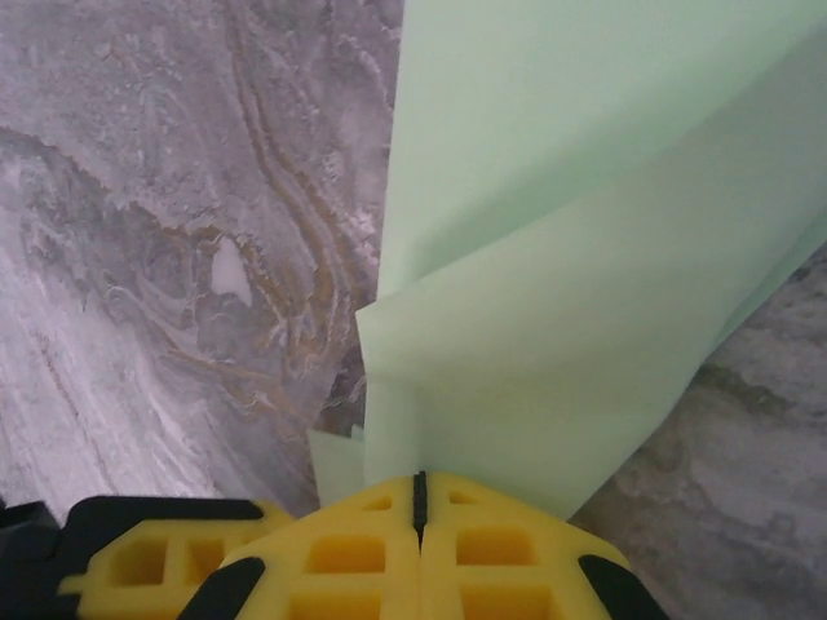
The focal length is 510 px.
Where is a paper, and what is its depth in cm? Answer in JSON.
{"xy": [607, 184], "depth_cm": 6.9}
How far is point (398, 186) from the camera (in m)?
0.097
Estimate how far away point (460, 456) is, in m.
0.090
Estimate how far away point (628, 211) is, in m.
0.067
